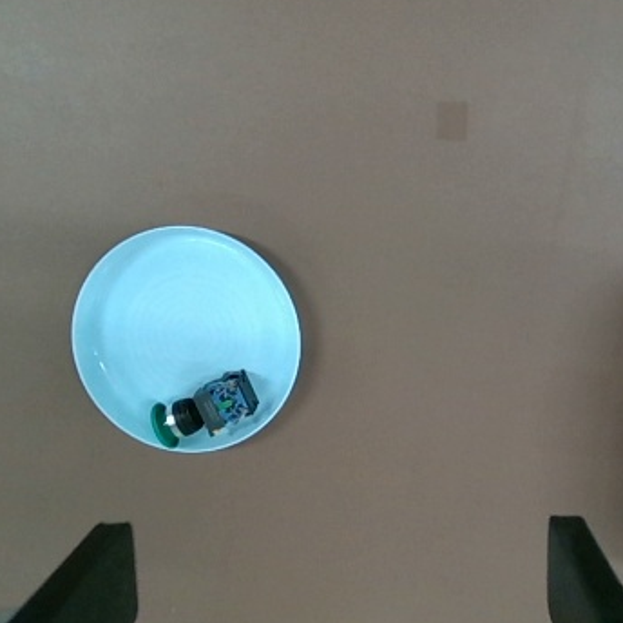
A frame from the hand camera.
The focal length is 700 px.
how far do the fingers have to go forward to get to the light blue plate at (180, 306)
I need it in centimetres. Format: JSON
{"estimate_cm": 40.8}

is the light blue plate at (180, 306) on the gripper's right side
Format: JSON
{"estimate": false}

